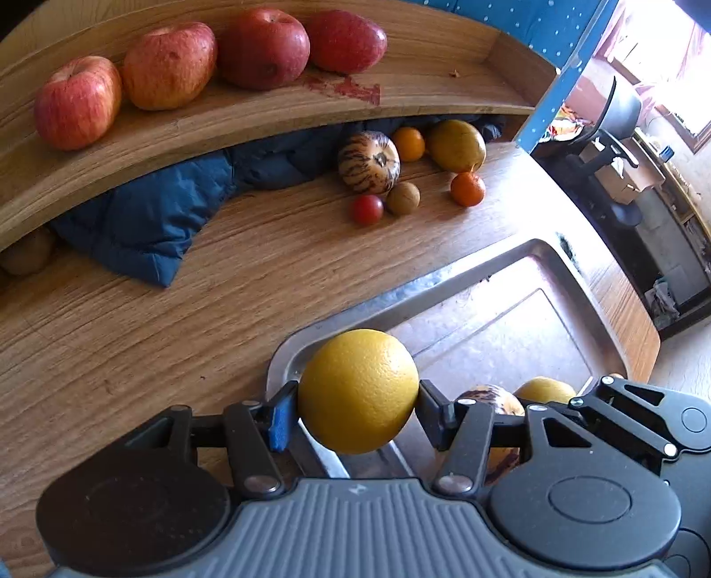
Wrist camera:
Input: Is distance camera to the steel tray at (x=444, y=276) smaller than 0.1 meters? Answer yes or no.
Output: No
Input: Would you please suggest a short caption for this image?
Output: Robot gripper handling fruit at a wooden table
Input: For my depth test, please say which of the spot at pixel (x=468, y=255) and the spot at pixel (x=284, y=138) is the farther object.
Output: spot at pixel (x=468, y=255)
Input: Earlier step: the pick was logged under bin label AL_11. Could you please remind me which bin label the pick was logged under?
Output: AL_11
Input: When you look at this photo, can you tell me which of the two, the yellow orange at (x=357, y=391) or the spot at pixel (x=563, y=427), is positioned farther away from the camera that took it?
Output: yellow orange at (x=357, y=391)
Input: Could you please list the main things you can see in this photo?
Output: Fruits, metal tray, wooden table and shelf, blue padded fabric, gripper, office chair
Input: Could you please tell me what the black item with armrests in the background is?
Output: An office chair
